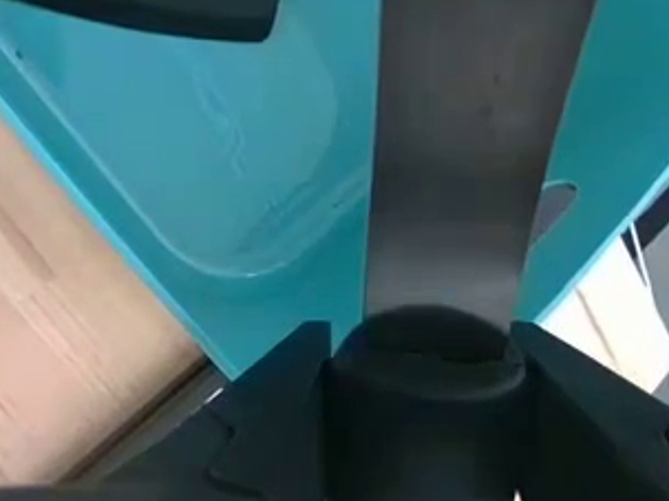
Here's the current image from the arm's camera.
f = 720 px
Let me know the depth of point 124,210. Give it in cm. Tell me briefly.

Measured from the camera, point 124,210 is 24.9 cm away.

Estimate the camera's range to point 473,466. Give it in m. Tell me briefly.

The camera sees point 473,466 at a depth of 0.085 m.

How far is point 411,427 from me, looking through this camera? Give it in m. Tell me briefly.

From the lens, point 411,427 is about 0.083 m away.

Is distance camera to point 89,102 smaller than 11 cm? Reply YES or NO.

NO.

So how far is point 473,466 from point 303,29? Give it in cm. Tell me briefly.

Measured in 3D, the distance from point 473,466 to point 303,29 is 22.2 cm.

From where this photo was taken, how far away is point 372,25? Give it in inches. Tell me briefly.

Point 372,25 has a depth from the camera of 11.2 in.

